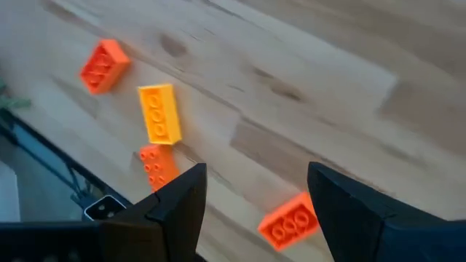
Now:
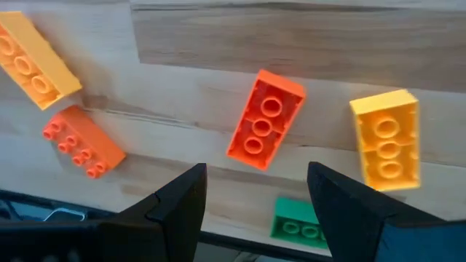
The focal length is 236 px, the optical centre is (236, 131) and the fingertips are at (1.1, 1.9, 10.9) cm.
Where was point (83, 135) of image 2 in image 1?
[165, 167]
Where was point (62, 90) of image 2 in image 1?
[172, 139]
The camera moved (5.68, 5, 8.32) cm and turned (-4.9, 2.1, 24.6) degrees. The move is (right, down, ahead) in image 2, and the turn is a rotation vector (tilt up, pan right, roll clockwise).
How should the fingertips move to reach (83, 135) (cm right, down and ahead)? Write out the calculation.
Match in image 1: (165, 167)
Lens distortion: small
Without the rotation = (165, 167) rotated by (4.9, -2.1, -24.6) degrees = (174, 175)
Parallax in x = 174 - 83 = 91 px
Pixels from centre = 174 - 236 = -62 px
Depth = (focal length × move right - pixels from centre × move ahead) / parallax = (236 × 5.68 - (-62) × 8.32) / 91 = (1340.48 - (-515.84)) / 91 = 1856.32 / 91 = 20.4 cm
Right of the camera ≈ -13.5 cm
Down from the camera ≈ 0.3 cm
Offset = (right, down, depth) - fingertips = (-13.5, 0.3, 20.4) - (1.1, 1.9, 10.9) = (-14.6, -1.6, 9.5) cm
If I closed now, would that point be between the fingertips? no
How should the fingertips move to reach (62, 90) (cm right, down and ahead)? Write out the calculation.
Match in image 1: (172, 139)
Lens distortion: small
Without the rotation = (172, 139) rotated by (4.9, -2.1, -24.6) degrees = (168, 147)
Parallax in x = 168 - 62 = 106 px
Pixels from centre = 168 - 236 = -68 px
Depth = (focal length × move right - pixels from centre × move ahead) / parallax = (236 × 5.68 - (-68) × 8.32) / 106 = (1340.48 - (-565.76)) / 106 = 1906.24 / 106 = 18.0 cm
Right of the camera ≈ -13.5 cm
Down from the camera ≈ -3.2 cm
Offset = (right, down, depth) - fingertips = (-13.5, -3.2, 18.0) - (1.1, 1.9, 10.9) = (-14.6, -5.1, 7.1) cm
If I closed now, would that point be between the fingertips? no
